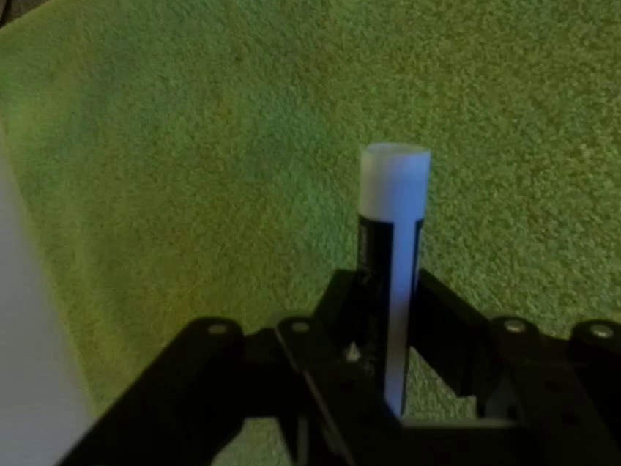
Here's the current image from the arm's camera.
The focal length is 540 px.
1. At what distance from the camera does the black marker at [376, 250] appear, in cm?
14.9 cm
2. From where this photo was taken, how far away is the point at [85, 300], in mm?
265 mm
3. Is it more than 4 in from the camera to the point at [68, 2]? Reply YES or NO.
YES
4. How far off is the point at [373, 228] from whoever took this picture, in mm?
148 mm
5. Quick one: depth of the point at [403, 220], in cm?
14.5 cm
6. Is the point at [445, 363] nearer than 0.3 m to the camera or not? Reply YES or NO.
YES
